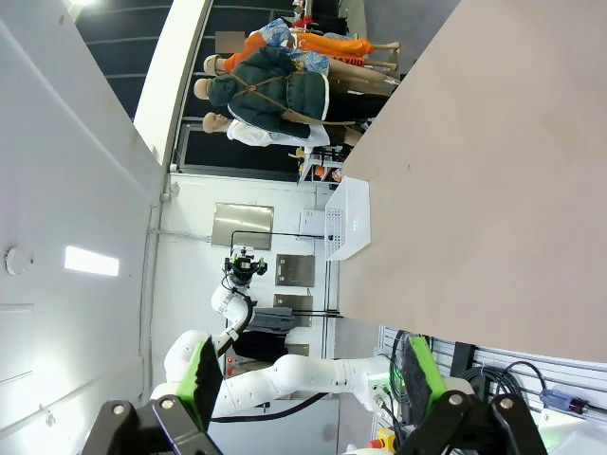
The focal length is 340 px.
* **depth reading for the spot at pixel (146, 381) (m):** 3.5
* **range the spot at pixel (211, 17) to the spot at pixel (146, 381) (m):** 5.2
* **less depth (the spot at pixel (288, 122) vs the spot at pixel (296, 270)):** spot at pixel (288, 122)
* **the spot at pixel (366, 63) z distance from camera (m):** 2.9
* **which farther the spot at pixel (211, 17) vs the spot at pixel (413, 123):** spot at pixel (211, 17)
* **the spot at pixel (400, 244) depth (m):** 0.8
